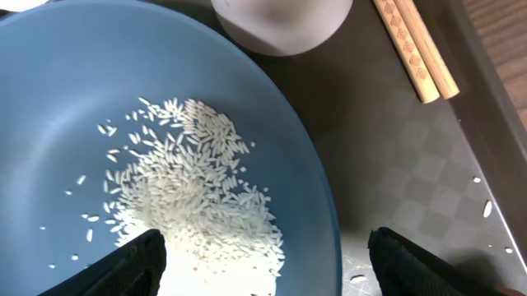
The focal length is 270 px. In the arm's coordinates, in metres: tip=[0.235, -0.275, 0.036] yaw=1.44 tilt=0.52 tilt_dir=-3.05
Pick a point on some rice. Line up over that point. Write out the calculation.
Rice: pixel (182, 198)
Where the gripper would land: (272, 220)
Error right in the picture ≈ -0.049 m
Error up in the picture ≈ 0.010 m
Picture right, in the arm's axes = (cos(yaw), sin(yaw)) = (cos(1.44), sin(1.44)) = (0.130, 0.991)
Picture up, in the arm's axes = (-sin(yaw), cos(yaw)) = (-0.991, 0.130)
Move = error right × picture right + error up × picture up = -0.049 × (0.130, 0.991) + 0.010 × (-0.991, 0.130) = (-0.016, -0.047) m
New position = tip + move = (0.235, -0.275) + (-0.016, -0.047) = (0.219, -0.322) m
Length of the move = √((-0.016)² + (-0.047)²) = 0.050 m
Lined up before the move (within 0.02 m)? 0.050 ≥ 0.02, so no
